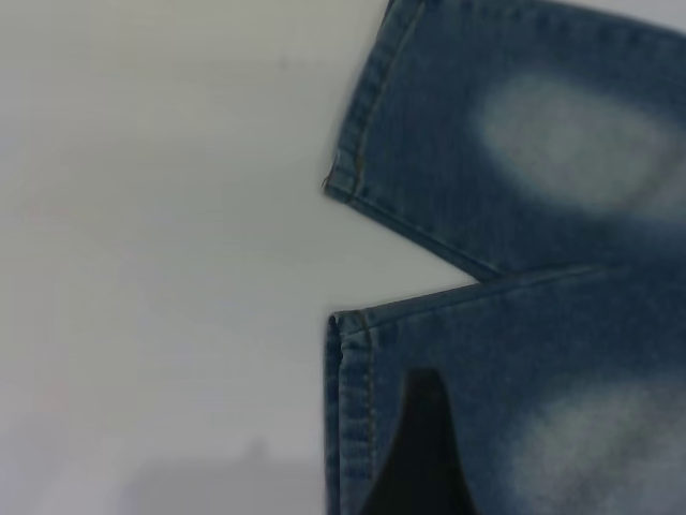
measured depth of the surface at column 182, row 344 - 35.1 centimetres.
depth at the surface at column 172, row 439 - 32.5 centimetres.
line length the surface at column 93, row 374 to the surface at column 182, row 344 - 4.5 centimetres.
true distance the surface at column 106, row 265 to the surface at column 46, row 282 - 3.1 centimetres.
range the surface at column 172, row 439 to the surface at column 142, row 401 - 2.5 centimetres.
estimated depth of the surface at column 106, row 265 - 36.4 centimetres.
